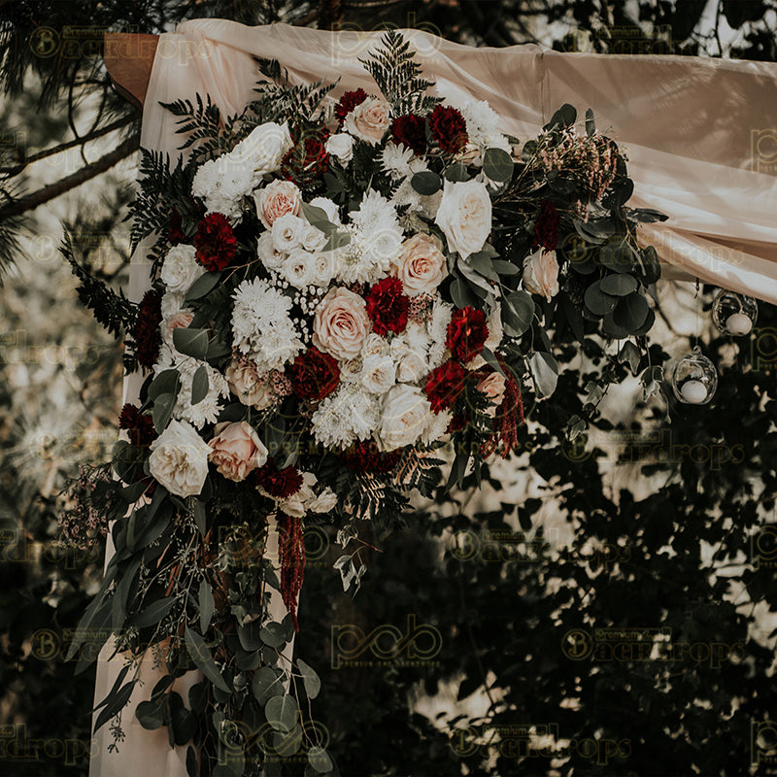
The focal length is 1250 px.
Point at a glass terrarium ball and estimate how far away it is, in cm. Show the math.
Location: (694, 379)
Opposite edges: (693, 404), (696, 347)
Size in the image = √((696 − 693)² + (404 − 347)²) = 57 px
Real size ≈ 8.8 cm
Depth = focal length × real size ÷ size in the image = 1250 × 8.8 ÷ 57 = 193.0 cm
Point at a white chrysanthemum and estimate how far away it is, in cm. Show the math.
Location: (264, 325)
Opposite edges: (248, 281), (279, 368)
Size in the image = √((279 − 248)² + (368 − 281)²) = 92 px
Real size ≈ 11.4 cm
Depth = focal length × real size ÷ size in the image = 1250 × 11.4 ÷ 92 = 154.9 cm
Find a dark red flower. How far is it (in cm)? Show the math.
Location: (149, 329)
Opposite edges: (146, 367), (152, 289)
Size in the image = √((152 − 146)² + (367 − 289)²) = 78 px
Real size ≈ 10.2 cm
Depth = focal length × real size ÷ size in the image = 1250 × 10.2 ÷ 78 = 163.5 cm
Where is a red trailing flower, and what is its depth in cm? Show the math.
Location: (291, 561)
Opposite edges: (289, 516), (295, 630)
Size in the image = √((295 − 289)² + (630 − 516)²) = 114 px
Real size ≈ 15.1 cm
Depth = focal length × real size ÷ size in the image = 1250 × 15.1 ÷ 114 = 165.6 cm
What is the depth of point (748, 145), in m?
1.927
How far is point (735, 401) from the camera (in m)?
2.648
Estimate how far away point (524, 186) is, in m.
1.654
